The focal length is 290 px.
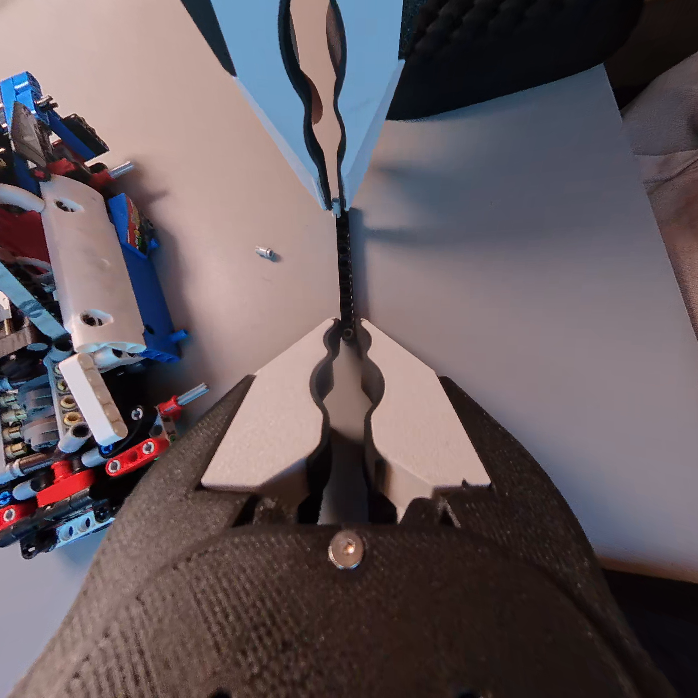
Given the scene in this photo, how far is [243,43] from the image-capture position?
0.099 m

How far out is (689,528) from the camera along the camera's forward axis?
0.394ft

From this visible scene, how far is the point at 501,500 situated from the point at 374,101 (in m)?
0.138

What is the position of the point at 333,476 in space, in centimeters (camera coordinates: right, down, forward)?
(-0.8, 6.1, 14.0)

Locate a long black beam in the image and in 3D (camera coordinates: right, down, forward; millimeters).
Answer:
(345, 272), at (-2, -41, 158)

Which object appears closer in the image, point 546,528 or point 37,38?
point 546,528

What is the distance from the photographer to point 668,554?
119 millimetres

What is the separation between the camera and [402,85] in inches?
6.84

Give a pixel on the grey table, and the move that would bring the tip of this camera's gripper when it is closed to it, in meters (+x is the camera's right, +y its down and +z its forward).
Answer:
(510, 302), offset (0.083, -0.010, -0.001)

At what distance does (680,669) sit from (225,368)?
0.209m

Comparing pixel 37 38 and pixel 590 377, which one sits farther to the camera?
pixel 37 38

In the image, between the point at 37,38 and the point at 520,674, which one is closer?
the point at 520,674

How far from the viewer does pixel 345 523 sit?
134 millimetres

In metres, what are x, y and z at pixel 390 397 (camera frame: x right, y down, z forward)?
(0.013, 0.014, 0.088)

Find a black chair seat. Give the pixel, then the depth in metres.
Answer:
(510, 56), 0.169 metres

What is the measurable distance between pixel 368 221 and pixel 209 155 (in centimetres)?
12.1

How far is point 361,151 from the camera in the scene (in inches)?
5.06

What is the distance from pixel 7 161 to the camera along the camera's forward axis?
0.134 m

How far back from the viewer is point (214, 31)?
9.6 centimetres

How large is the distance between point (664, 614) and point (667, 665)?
14 mm
